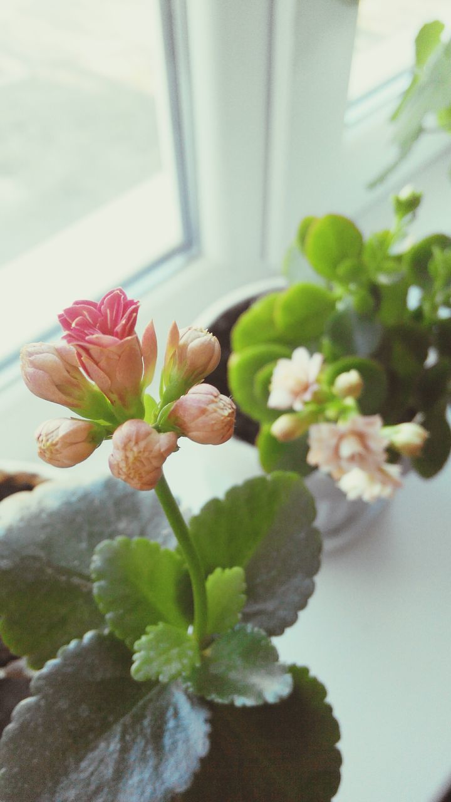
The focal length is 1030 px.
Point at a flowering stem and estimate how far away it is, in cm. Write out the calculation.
Pixel: (187, 554)
Edges: (163, 474), (202, 641)
Apparent span = √((202 − 163)² + (641 − 474)²) = 171 px
Real span ≈ 3.7 cm
Distance from the camera = focal length × real span / apparent span = 1030 × 3.7 / 171 = 22.3 cm
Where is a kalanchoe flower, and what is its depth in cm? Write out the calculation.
Pixel: (111, 346)
Edges: (91, 301), (140, 411)
Apparent span = √((140 − 91)² + (411 − 301)²) = 120 px
Real span ≈ 2.3 cm
Distance from the camera = focal length × real span / apparent span = 1030 × 2.3 / 120 = 19.7 cm
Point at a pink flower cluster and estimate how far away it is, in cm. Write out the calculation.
Pixel: (122, 386)
Edges: (20, 358), (233, 423)
Apparent span = √((233 − 20)² + (423 − 358)²) = 223 px
Real span ≈ 4.3 cm
Distance from the camera = focal length × real span / apparent span = 1030 × 4.3 / 223 = 19.9 cm
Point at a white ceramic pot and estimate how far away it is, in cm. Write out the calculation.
Pixel: (246, 456)
Edges: (196, 321), (331, 547)
Apparent span = √((331 − 196)² + (547 − 321)²) = 263 px
Real span ≈ 9.4 cm
Distance from the camera = focal length × real span / apparent span = 1030 × 9.4 / 263 = 36.8 cm
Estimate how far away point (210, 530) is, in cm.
27.3
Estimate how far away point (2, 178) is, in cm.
35.4
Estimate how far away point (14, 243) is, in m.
0.373
